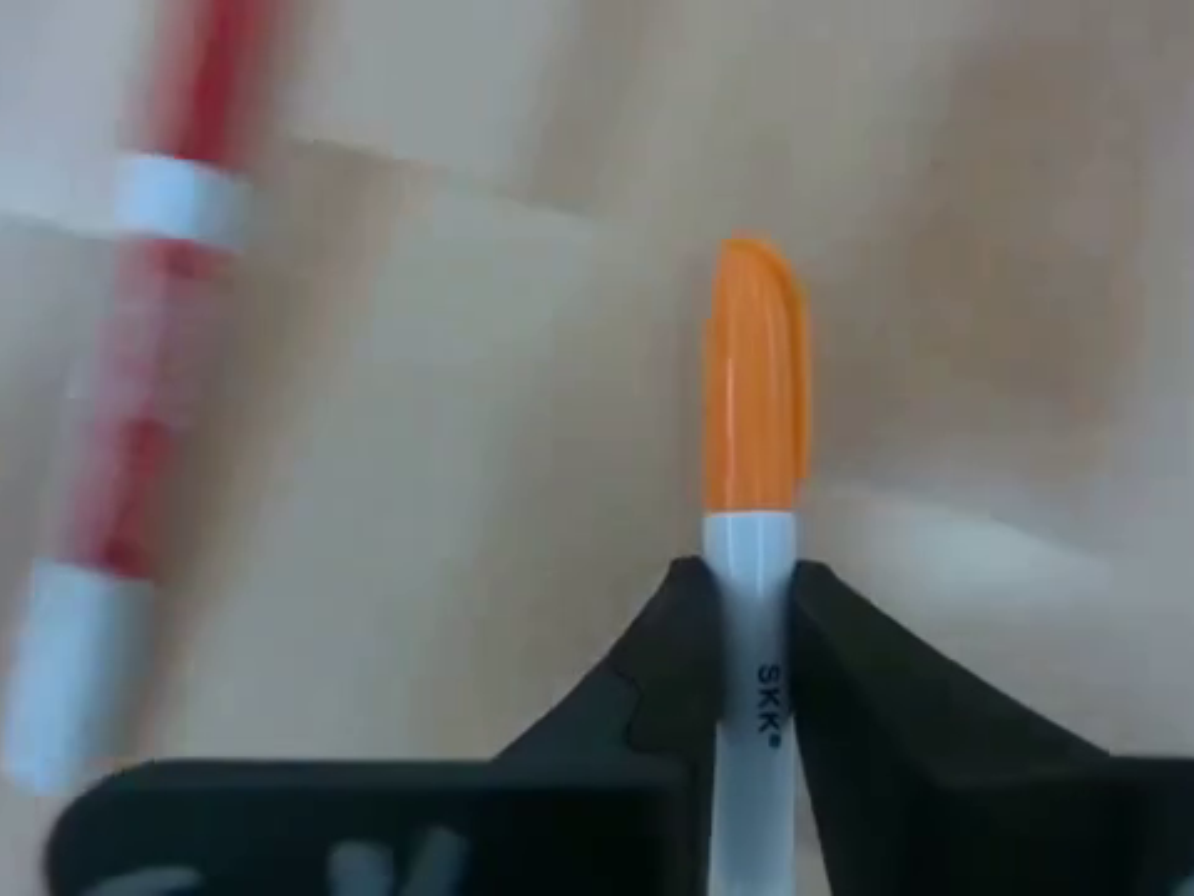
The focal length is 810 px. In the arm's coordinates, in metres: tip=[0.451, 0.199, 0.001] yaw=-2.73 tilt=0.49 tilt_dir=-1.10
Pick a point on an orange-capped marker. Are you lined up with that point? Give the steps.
Orange-capped marker: pixel (757, 332)
Going straight down, the gripper lands at: (753, 586)
Error right in the picture ≈ 0.000 m
Error up in the picture ≈ 0.035 m
Picture right, in the arm's axes = (cos(yaw), sin(yaw)) = (cos(-2.73), sin(-2.73)) = (-0.916, -0.400)
Picture up, in the arm's axes = (-sin(yaw), cos(yaw)) = (0.400, -0.916)
Move = error right * picture right + error up * picture up = 0.000 * (-0.916, -0.400) + 0.035 * (0.400, -0.916) = (0.014, -0.032) m
New position = tip + move = (0.451, 0.199) + (0.014, -0.032) = (0.465, 0.167) m
Length of the move = sqrt(0.014^2 + (-0.032)^2) = 0.035 m
Lined up (within 0.02 m)? 0.035 >= 0.02, so no
